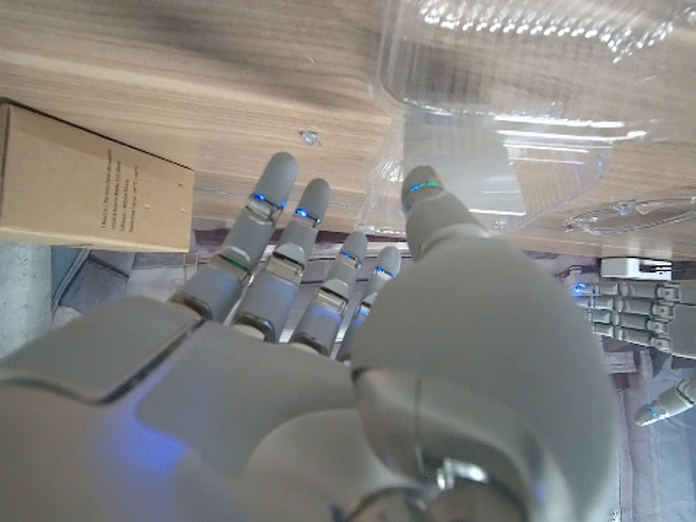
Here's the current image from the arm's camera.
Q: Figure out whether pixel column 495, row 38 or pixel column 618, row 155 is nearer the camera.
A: pixel column 495, row 38
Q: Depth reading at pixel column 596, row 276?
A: about 86.8 centimeters
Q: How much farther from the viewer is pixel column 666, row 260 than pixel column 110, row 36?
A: about 65.1 centimeters
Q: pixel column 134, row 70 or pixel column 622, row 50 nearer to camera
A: pixel column 622, row 50
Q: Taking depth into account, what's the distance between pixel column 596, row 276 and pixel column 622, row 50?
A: about 91.9 centimeters
